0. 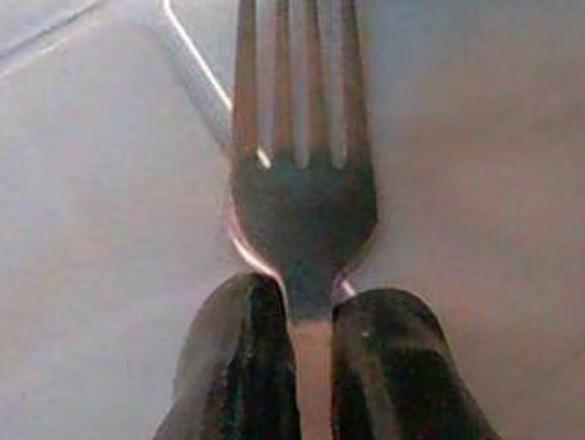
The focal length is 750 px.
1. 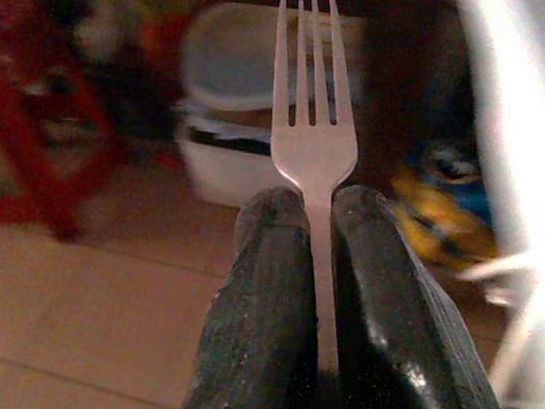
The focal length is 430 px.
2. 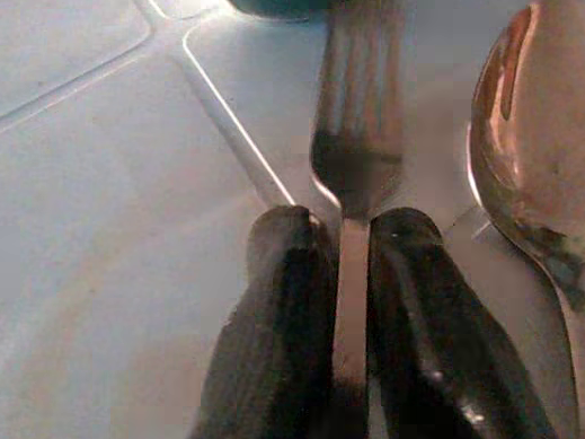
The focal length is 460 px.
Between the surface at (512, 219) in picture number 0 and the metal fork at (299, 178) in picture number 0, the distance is 33 millimetres.
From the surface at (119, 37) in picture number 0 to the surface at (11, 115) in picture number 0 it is 24 millimetres.
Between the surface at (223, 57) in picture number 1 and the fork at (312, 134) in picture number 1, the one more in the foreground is the fork at (312, 134) in picture number 1.
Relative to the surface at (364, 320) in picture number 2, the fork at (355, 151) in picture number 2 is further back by 32 millimetres.
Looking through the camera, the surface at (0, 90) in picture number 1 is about 830 millimetres away.
